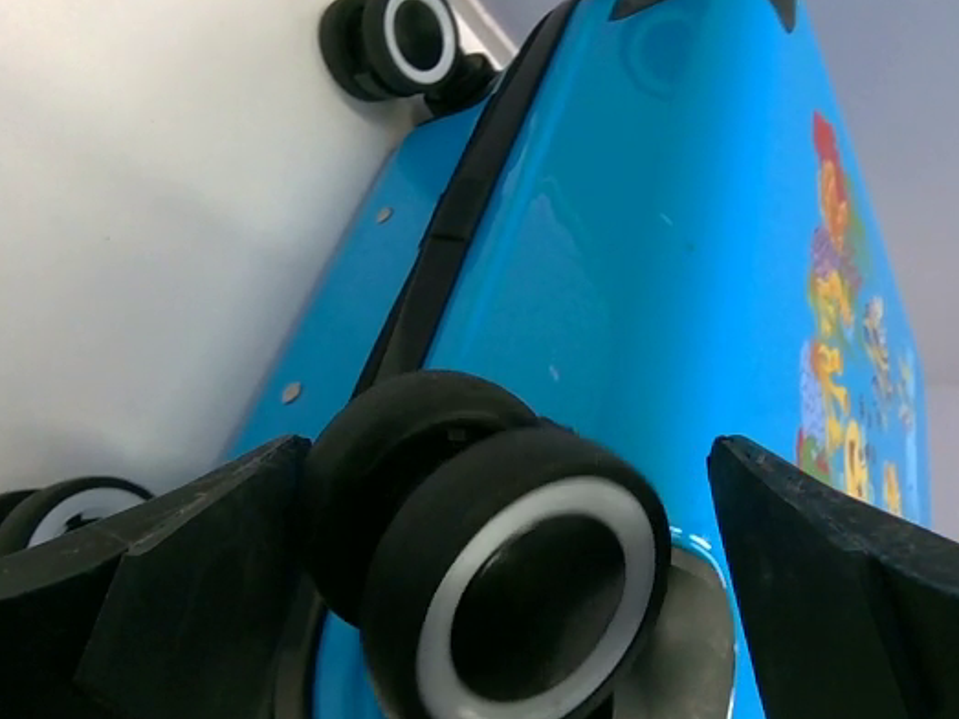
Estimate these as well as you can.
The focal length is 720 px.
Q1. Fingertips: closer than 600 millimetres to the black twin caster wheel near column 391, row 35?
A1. yep

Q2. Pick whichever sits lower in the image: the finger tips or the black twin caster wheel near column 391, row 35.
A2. the finger tips

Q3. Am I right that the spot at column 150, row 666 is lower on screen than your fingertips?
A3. yep

